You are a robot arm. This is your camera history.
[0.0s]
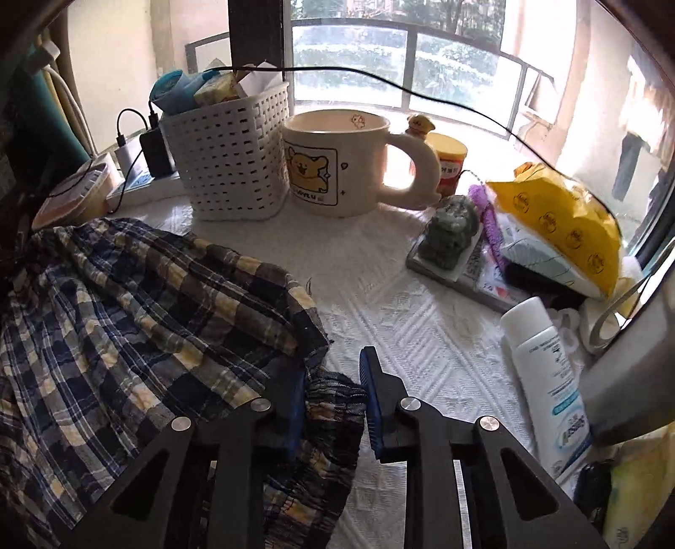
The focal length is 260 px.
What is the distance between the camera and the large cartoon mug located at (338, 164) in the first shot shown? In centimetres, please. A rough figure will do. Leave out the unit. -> 18
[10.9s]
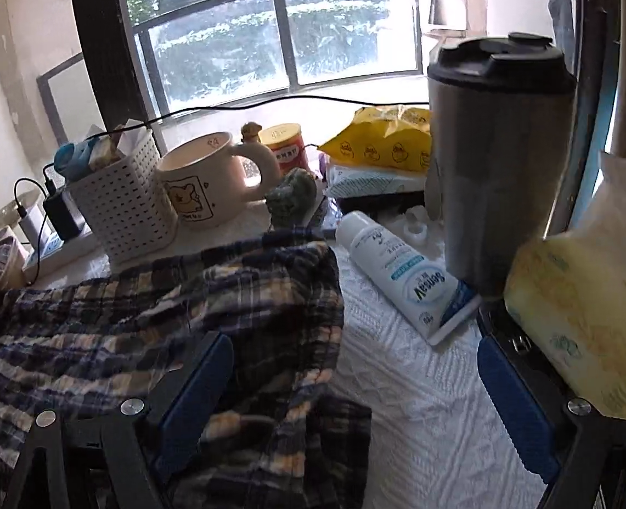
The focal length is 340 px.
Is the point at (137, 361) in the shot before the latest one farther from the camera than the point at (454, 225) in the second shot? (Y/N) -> N
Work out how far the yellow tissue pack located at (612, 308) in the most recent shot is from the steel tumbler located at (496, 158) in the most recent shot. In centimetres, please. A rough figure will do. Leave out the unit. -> 10
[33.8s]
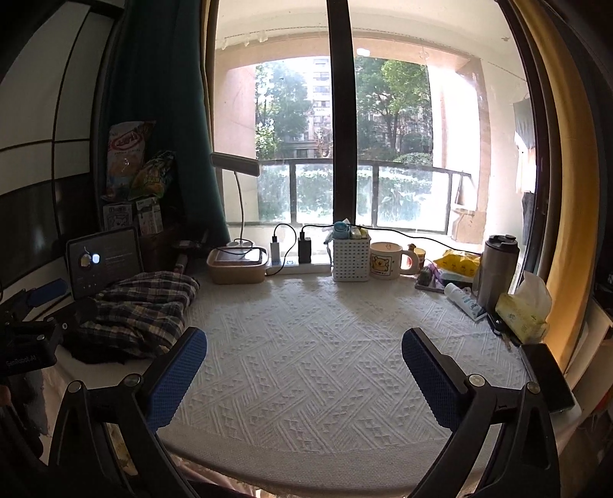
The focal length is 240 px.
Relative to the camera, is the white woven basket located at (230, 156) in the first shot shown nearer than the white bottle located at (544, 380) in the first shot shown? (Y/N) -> N
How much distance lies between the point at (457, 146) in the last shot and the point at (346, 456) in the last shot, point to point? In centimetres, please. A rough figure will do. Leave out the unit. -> 227
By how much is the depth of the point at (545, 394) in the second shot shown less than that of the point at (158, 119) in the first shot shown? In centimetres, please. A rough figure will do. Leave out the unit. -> 15
